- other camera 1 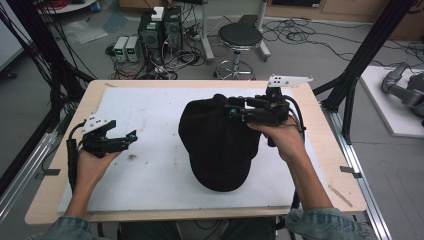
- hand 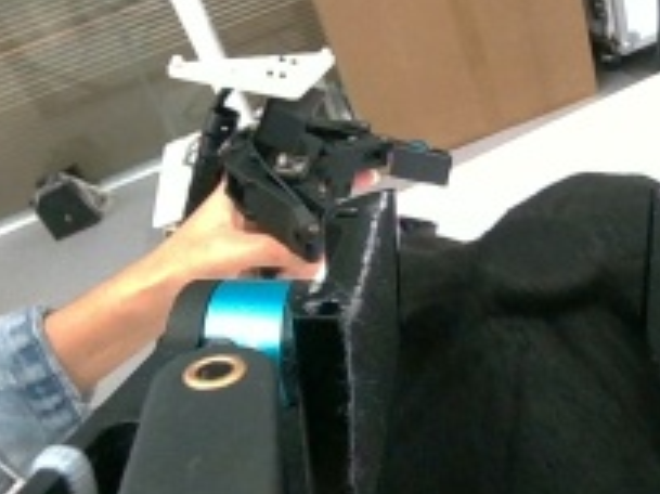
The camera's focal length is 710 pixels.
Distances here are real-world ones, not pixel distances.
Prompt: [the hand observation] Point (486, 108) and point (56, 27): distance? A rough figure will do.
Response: They're about 5 ft apart.

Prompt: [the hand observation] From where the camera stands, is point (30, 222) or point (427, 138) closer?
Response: Should be point (427, 138).

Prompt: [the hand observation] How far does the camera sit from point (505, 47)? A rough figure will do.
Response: 6 ft from the camera.

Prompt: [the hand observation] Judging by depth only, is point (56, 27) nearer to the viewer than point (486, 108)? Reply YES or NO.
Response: NO

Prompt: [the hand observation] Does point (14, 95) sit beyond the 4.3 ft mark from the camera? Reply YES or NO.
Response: YES

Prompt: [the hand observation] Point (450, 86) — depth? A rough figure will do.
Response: It's about 6 ft away.

